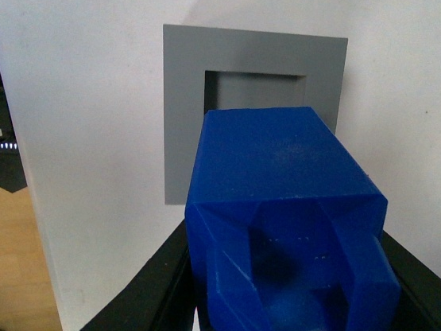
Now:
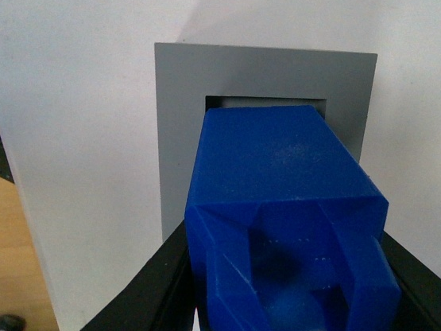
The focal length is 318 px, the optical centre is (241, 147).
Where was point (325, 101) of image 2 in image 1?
[305, 78]
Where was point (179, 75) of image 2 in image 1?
[184, 52]
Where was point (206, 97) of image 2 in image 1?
[206, 72]
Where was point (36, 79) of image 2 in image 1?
[48, 65]
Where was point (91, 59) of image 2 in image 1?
[99, 48]
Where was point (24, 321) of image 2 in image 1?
out of view
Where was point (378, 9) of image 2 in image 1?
[353, 9]
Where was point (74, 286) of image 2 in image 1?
[75, 263]
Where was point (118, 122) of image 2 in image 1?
[122, 106]
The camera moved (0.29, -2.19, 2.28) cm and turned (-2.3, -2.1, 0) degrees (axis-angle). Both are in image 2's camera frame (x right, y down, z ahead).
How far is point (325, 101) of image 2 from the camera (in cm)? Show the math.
In image 1: (305, 78)
Lens distortion: small
Without the rotation = (305, 78) rotated by (2.3, 2.1, 0) degrees = (318, 64)
Disparity in y = 64 - 101 = -37 px
Pixels from centre = 64 - 147 = -83 px
Depth = (focal length * move down - pixels from centre * move ahead) / disparity = (318 * (-2.19) - (-83) * 2.28) / (-37) = (-696.42 - (-189.24)) / (-37) = -507.18 / (-37) = 13.7 cm
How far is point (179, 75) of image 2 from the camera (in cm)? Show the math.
In image 1: (184, 52)
Lens distortion: small
Without the rotation = (184, 52) rotated by (2.3, 2.1, 0) degrees = (195, 39)
Disparity in y = 39 - 75 = -36 px
Pixels from centre = 39 - 147 = -108 px
Depth = (focal length * move down - pixels from centre * move ahead) / disparity = (318 * (-2.19) - (-108) * 2.28) / (-36) = (-696.42 - (-246.24)) / (-36) = -450.18 / (-36) = 12.5 cm
